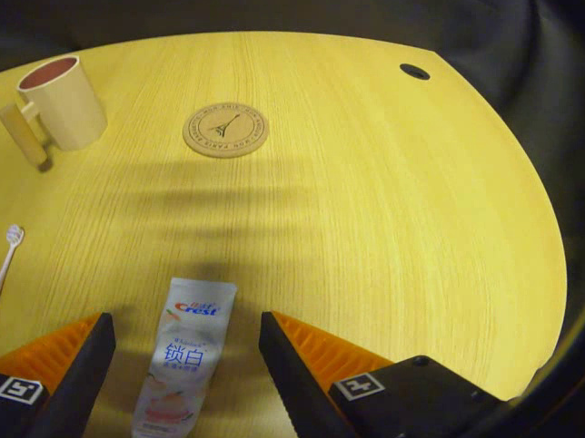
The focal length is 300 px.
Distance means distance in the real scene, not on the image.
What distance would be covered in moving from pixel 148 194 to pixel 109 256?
2.86 inches

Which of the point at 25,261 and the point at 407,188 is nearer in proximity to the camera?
the point at 25,261

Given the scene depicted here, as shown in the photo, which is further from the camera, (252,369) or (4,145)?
(4,145)

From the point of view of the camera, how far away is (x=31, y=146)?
191 mm

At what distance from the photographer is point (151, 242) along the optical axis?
209 millimetres

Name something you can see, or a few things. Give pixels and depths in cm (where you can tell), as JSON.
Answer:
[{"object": "smooth beige cup", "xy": [57, 105], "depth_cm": 19.9}, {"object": "wood-grain desk", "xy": [372, 221], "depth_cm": 24.8}, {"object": "round coaster", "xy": [225, 130], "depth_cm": 28.6}, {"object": "tube", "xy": [181, 368]}]

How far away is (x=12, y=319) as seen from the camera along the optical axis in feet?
0.469

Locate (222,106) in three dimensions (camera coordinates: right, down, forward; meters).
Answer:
(-0.075, -0.148, 0.310)

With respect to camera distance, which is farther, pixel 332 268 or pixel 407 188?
pixel 407 188

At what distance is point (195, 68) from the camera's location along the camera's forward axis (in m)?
0.358

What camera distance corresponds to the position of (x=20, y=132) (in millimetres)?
173

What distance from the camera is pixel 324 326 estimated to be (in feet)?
0.644

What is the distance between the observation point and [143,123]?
28.2 centimetres

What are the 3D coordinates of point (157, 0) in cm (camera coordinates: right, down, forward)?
(-18.2, -42.0, 32.2)

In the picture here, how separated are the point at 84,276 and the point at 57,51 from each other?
0.560 m

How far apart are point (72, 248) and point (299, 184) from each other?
208 mm

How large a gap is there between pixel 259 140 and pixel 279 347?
22.4cm

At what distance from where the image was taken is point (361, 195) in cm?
26.2
